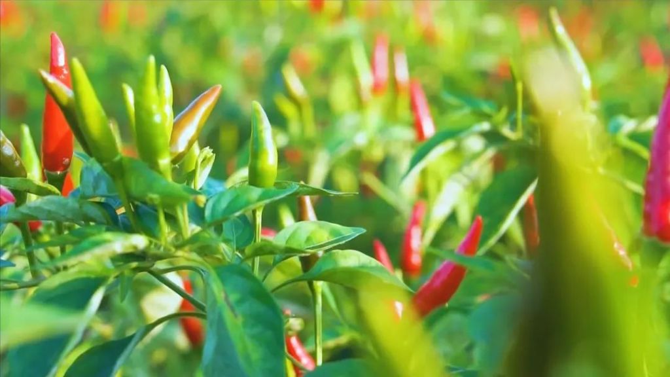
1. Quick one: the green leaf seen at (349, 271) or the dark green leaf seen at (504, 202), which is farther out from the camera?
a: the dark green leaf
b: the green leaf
a: the dark green leaf
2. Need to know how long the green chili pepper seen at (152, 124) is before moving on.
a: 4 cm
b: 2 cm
a: 4 cm
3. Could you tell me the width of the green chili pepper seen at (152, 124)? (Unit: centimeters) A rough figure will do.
1 cm
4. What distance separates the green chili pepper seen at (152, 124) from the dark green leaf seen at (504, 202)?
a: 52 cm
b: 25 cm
b: 25 cm
